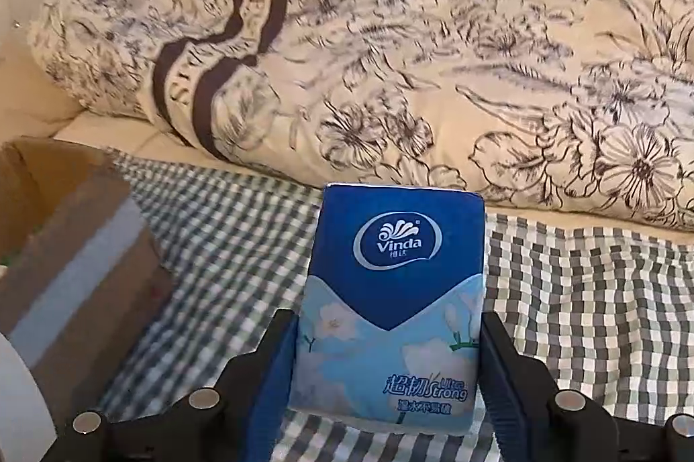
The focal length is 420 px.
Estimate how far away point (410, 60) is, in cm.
43.9
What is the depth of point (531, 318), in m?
0.29
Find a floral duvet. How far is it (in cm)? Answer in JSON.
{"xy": [515, 51], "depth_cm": 41.4}
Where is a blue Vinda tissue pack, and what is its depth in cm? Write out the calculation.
Pixel: (388, 318)
Edges: (302, 300), (480, 316)
Size in pixels = sqrt((480 - 302)**2 + (316 - 300)**2) = 179 px
Real size ~ 4.4 cm
Distance from the camera = focal length * real size / size in pixels = 420 * 4.4 / 179 = 10.3 cm
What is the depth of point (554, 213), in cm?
36.5
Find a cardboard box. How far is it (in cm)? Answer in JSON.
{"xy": [45, 206], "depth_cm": 35.6}
